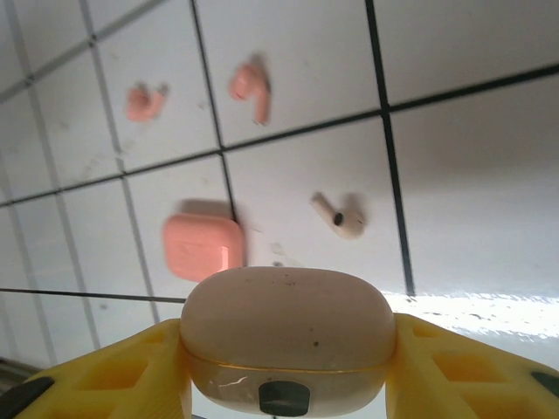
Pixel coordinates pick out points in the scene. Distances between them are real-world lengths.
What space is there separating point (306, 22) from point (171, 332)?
156 mm

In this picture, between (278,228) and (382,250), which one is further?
(278,228)

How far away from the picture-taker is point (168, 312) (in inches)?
10.58

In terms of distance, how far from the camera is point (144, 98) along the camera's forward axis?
233 millimetres

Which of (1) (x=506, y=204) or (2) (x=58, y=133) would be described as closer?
(1) (x=506, y=204)

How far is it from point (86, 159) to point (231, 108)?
15.6cm

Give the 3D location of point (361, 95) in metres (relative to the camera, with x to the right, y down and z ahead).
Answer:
(0.039, -0.056, 0.164)

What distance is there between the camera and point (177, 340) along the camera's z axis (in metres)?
0.079

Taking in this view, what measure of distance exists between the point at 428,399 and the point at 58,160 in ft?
1.116

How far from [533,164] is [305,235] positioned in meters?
0.109

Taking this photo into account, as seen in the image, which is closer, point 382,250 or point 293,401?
point 293,401

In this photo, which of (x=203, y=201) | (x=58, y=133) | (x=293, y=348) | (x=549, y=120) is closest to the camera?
(x=293, y=348)

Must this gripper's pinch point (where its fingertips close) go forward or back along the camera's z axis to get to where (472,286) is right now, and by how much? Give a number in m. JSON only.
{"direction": "forward", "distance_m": 0.062}

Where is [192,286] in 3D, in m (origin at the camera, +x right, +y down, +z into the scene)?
(-0.063, 0.053, 0.249)

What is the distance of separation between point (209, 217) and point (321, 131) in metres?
0.087

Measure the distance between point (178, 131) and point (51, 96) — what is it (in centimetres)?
15.3

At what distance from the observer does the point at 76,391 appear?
61 millimetres

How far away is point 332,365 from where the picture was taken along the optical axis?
75 mm

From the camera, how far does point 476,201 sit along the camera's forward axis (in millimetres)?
148

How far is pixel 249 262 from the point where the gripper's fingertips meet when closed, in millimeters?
127

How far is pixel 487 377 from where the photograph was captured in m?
0.068

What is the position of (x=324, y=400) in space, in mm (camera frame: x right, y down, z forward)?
(11, 44, 80)

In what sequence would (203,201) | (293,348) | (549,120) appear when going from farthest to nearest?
(203,201) → (549,120) → (293,348)

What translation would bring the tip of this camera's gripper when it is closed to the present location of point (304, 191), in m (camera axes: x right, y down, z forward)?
(0.012, -0.046, 0.096)

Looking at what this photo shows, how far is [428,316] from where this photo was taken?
168 mm

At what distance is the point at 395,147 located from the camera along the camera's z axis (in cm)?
16.1

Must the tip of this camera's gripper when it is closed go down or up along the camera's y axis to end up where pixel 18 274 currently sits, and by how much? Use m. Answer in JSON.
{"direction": "down", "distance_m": 0.036}
